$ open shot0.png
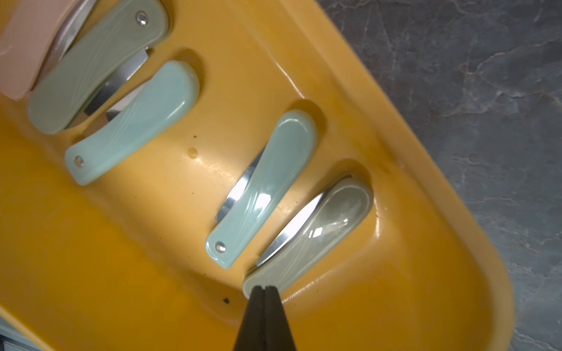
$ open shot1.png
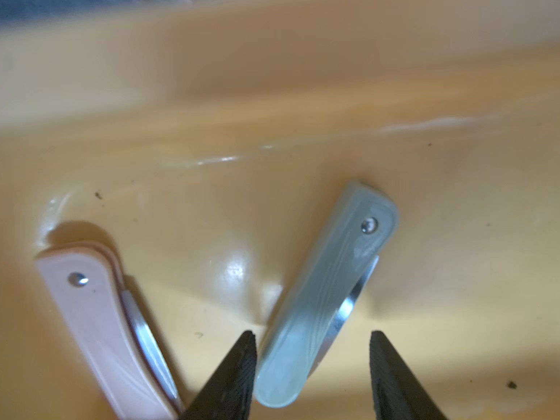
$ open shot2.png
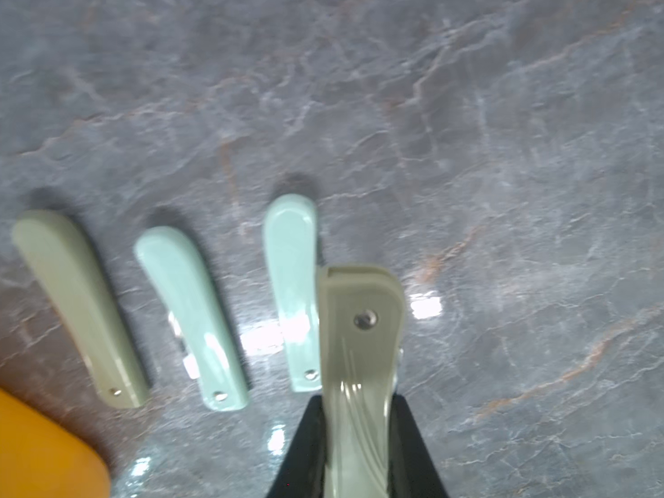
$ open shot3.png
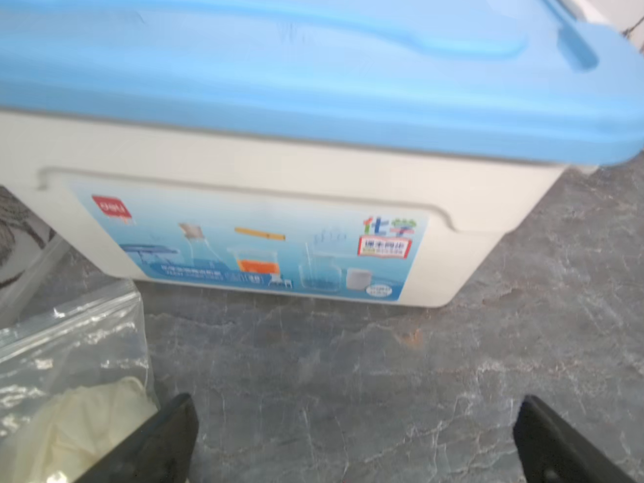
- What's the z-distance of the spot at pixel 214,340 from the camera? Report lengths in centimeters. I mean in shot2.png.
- 14.9 centimeters
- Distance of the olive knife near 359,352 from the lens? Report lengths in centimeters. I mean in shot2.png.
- 8.3 centimeters
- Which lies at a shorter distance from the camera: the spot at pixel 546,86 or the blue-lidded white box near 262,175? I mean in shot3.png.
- the spot at pixel 546,86
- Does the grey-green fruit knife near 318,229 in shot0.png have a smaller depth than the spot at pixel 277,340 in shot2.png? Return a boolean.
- true
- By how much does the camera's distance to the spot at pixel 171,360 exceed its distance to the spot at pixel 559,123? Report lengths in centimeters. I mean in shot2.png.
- 5.0 centimeters
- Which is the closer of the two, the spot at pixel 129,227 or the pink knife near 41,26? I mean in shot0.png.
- the pink knife near 41,26
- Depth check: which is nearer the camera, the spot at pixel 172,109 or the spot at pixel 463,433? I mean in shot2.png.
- the spot at pixel 172,109
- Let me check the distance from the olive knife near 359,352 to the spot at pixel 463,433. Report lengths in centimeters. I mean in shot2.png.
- 15.0 centimeters
